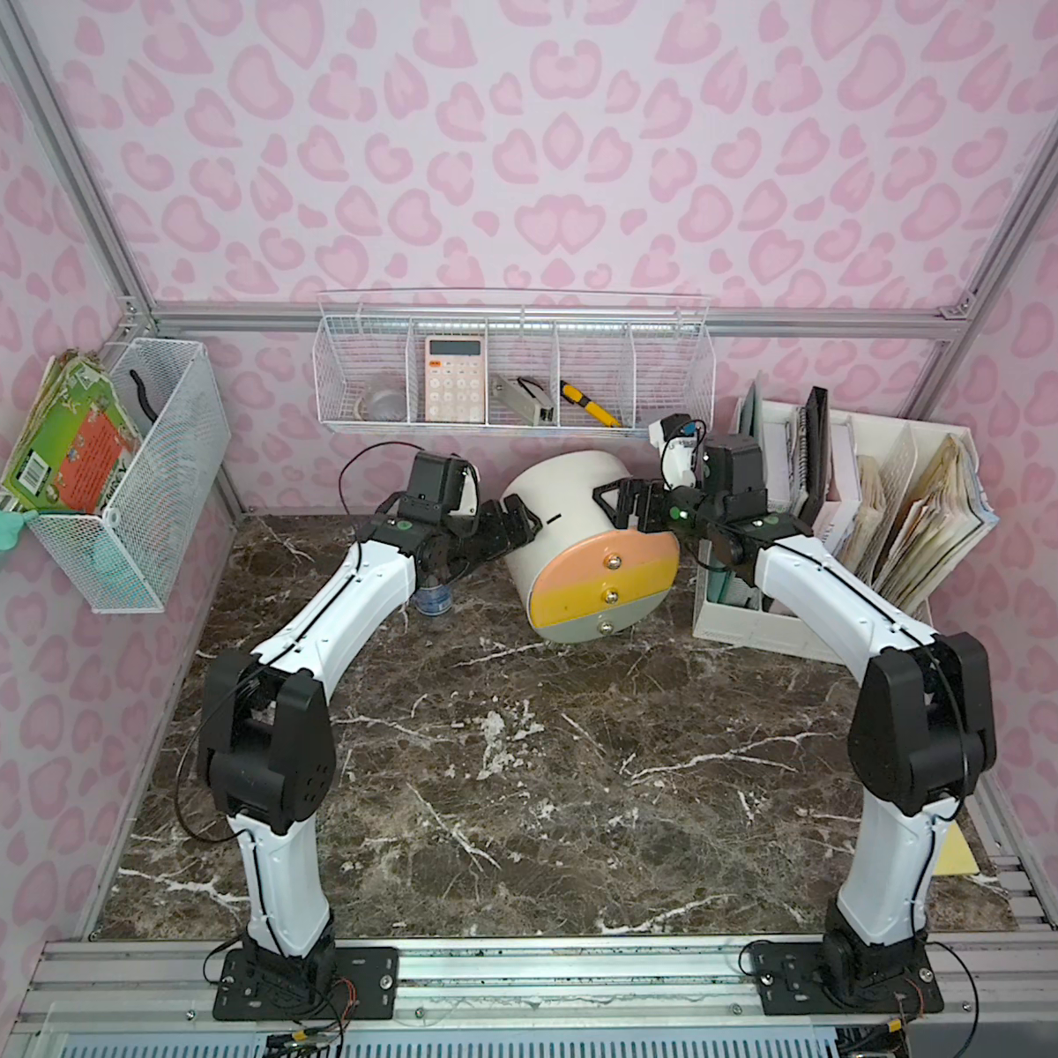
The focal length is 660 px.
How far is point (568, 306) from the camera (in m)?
0.979
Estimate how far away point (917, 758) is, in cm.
51.9
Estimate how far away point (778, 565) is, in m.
0.651
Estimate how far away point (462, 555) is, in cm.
78.1
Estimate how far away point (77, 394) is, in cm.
73.2
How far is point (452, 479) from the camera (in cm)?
72.9
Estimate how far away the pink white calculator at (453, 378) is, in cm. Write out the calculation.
Actual span ≈ 12.6 cm
Endpoints: (453, 335), (453, 422)
Apparent span = 422 - 335 = 87 px
Distance = focal length * actual span / apparent span = 660 * 12.6 / 87 = 95.6 cm
